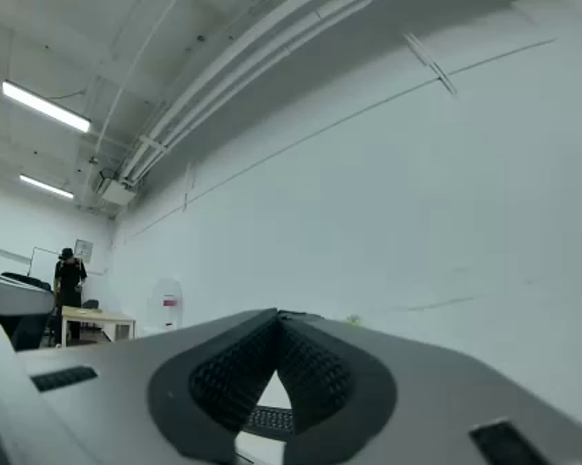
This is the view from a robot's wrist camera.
**Question:** depth from camera for point (231, 307)
Roughly is fine.
**Answer:** 5 feet.

**Question:** Tell me the distance from the camera to point (115, 318). Roughly is fine.
**Answer:** 8 feet.

**Question:** Is point (232, 280) nearer the camera than point (368, 312), or is it the reverse?
**Answer:** Point (368, 312).

**Question:** Camera-to-point (369, 200) range? Roughly is fine.
**Answer:** 3 feet.

**Question:** is point (391, 258) nearer to camera compared to point (121, 115)
(Y/N)
**Answer:** Y.

**Question:** Between point (115, 318) and point (369, 200), how far is it? Roughly is fine.
**Answer:** 12 feet.

